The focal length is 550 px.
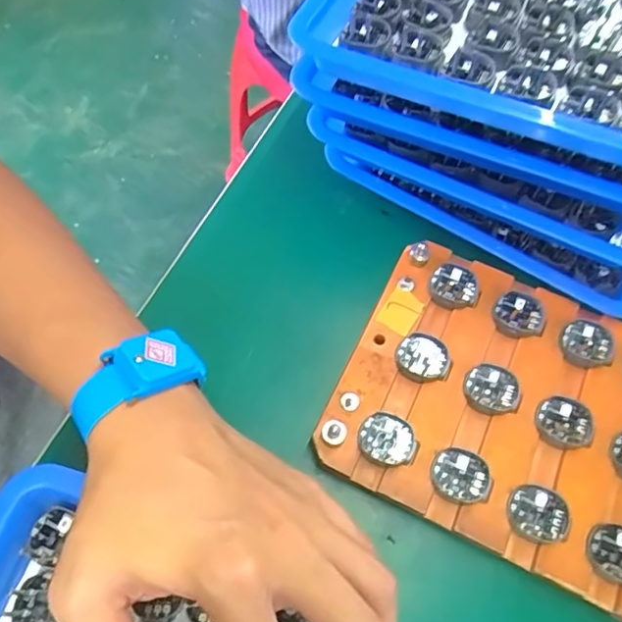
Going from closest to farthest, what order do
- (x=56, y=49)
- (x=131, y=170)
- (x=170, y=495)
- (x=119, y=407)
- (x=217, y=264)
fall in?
(x=170, y=495) < (x=119, y=407) < (x=217, y=264) < (x=131, y=170) < (x=56, y=49)

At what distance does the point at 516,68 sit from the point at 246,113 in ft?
3.322

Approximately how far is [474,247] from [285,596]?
0.697 ft

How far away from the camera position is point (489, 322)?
1.025 feet

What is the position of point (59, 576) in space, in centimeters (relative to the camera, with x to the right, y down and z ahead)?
(-9.2, 9.7, 20.6)

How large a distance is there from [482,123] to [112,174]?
50.10 inches

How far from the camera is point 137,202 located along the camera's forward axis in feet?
4.384

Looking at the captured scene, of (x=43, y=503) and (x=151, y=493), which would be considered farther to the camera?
(x=43, y=503)

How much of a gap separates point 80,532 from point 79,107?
60.69 inches

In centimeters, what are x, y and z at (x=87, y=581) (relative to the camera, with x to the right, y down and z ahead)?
(-8.0, 9.7, 20.3)

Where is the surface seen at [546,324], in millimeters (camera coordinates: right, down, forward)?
(134, 7, 308)

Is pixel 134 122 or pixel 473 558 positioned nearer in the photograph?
pixel 473 558

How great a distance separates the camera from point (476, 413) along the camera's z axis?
28.8 cm

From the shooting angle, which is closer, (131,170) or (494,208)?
(494,208)

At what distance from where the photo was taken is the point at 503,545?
26.1 cm

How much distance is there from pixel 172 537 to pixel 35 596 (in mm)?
95

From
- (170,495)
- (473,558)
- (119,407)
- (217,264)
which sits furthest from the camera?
(217,264)

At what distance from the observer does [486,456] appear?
274mm

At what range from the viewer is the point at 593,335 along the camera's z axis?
30.4cm

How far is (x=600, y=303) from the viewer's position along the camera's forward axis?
310 millimetres

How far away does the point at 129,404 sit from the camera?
9.62 inches

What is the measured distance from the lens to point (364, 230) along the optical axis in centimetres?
36.8
